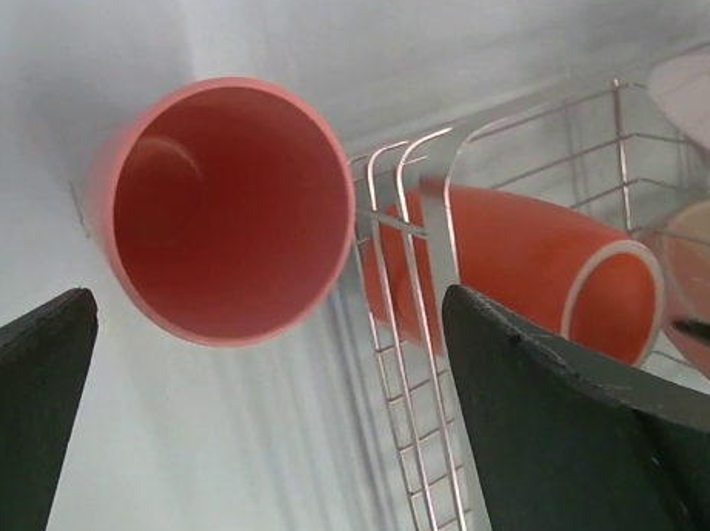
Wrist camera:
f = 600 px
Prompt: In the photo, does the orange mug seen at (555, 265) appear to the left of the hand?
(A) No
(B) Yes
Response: (A) No

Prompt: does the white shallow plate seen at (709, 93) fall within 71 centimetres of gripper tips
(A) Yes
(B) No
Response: (A) Yes

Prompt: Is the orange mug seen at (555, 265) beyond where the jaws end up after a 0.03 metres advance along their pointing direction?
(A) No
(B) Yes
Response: (B) Yes

